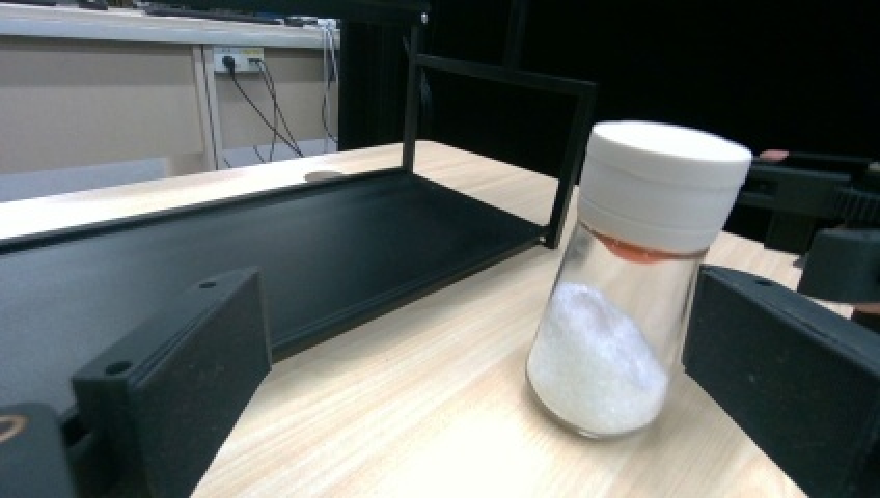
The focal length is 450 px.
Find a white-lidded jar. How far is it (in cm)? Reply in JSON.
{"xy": [665, 171], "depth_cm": 15.2}
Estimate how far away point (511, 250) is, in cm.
36.2
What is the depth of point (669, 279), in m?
0.173
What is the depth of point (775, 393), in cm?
7.7
